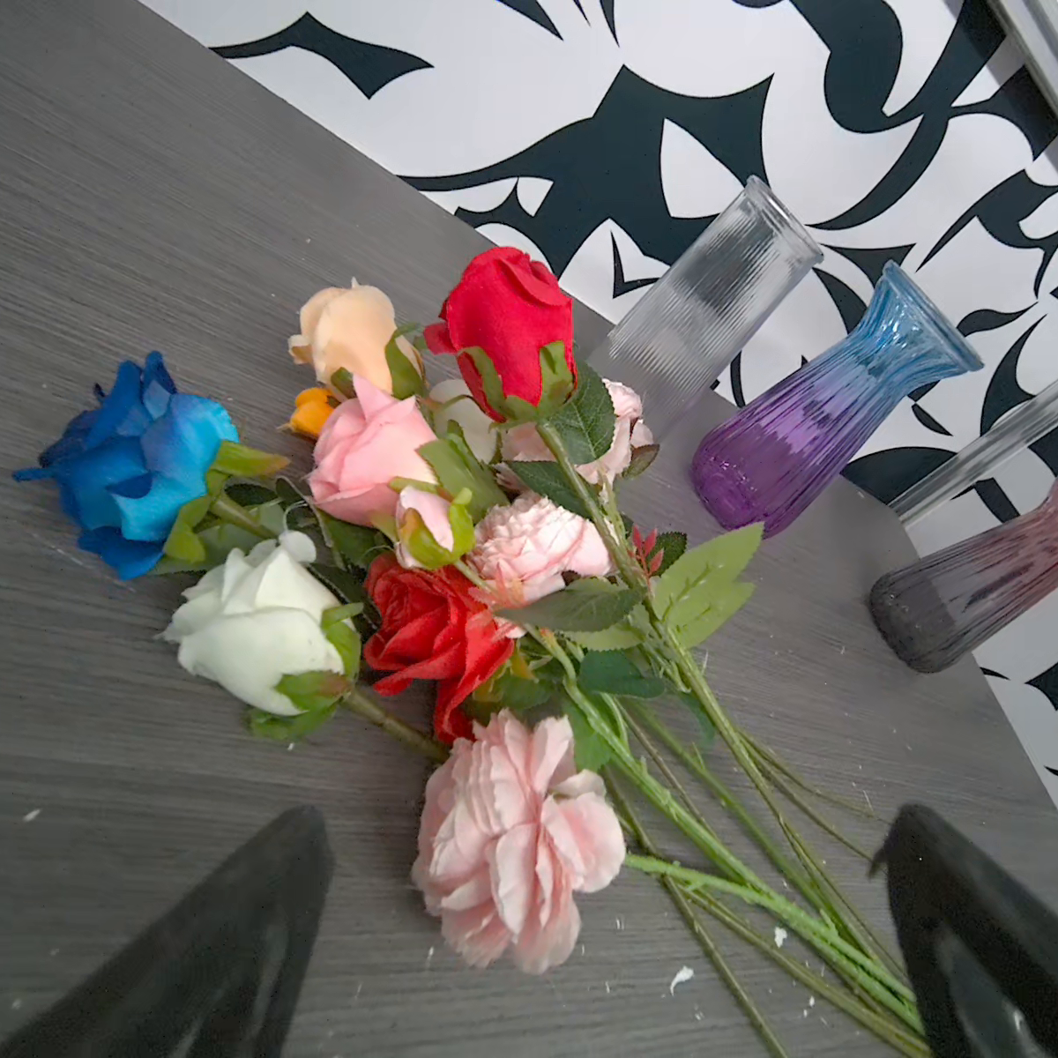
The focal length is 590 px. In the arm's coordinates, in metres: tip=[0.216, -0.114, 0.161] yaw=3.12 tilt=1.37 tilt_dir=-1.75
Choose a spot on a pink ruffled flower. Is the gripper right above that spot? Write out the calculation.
Pink ruffled flower: at (523, 843)
Going straight down, the gripper lands at: (279, 1028)
Offset right in the image ≈ 0.047 m
Offset up in the image ≈ 0.042 m
Image right, in the arm's axes = (cos(yaw), sin(yaw)) = (cos(3.12), sin(3.12)) = (-1.000, 0.022)
Image up, in the arm's axes = (-sin(yaw), cos(yaw)) = (-0.022, -1.000)
Move = offset right × image right + offset up × image up = 0.047 × (-1.000, 0.022) + 0.042 × (-0.022, -1.000) = (-0.048, -0.041) m
Goal = tip + move = (0.216, -0.114) + (-0.048, -0.041) = (0.168, -0.155) m
Distance to move = √((-0.048)² + (-0.041)²) = 0.063 m
Lined up (within 0.02 m)? 0.063 ≥ 0.02, so no
